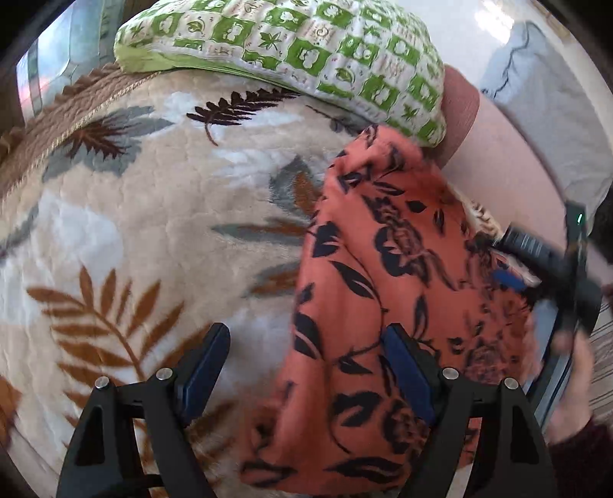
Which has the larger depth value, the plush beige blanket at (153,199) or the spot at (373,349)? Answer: the plush beige blanket at (153,199)
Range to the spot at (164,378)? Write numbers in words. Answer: seven centimetres
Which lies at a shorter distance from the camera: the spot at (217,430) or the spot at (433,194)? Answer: the spot at (217,430)
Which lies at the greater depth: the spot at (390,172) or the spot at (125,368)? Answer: the spot at (390,172)
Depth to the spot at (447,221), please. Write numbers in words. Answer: twenty-one centimetres
